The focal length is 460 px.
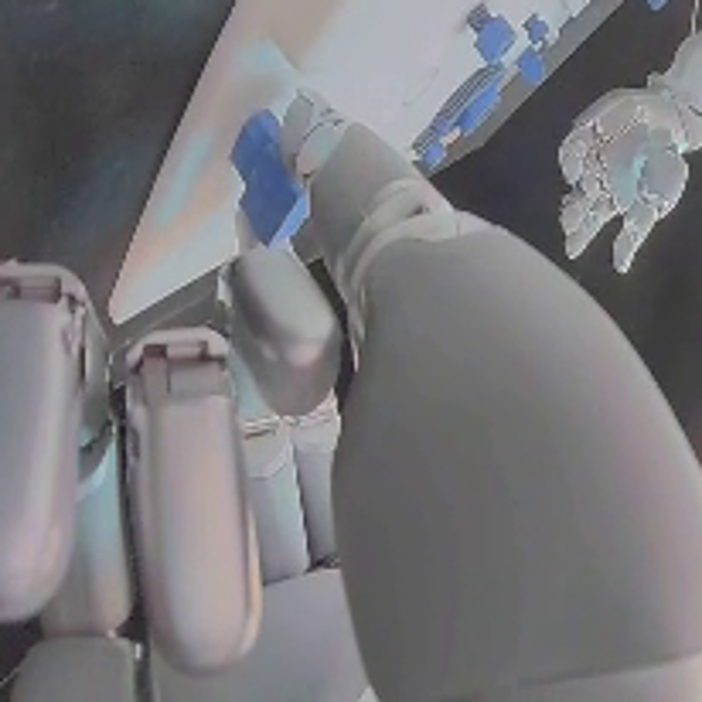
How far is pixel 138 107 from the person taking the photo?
8.9 centimetres

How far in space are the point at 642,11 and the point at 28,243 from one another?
3.016 feet

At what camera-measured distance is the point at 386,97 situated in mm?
184

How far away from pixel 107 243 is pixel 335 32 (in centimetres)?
8.6

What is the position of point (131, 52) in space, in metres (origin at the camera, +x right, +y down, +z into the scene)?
(-0.043, -0.045, 0.075)

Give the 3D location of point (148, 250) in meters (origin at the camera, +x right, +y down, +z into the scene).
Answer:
(-0.066, -0.025, 0.139)

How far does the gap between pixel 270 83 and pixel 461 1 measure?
0.059m

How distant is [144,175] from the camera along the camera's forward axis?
11.4 centimetres

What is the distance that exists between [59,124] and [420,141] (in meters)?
0.262

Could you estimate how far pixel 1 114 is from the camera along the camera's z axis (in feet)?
0.200

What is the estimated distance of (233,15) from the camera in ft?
0.280

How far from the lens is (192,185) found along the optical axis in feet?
0.417

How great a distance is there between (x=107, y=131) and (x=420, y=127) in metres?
0.237

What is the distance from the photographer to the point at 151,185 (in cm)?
12.1

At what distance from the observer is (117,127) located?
0.295 ft

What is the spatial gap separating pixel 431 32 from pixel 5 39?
0.109 m

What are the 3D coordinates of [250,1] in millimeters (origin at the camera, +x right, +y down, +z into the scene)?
(-22, -57, 82)

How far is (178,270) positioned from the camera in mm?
175
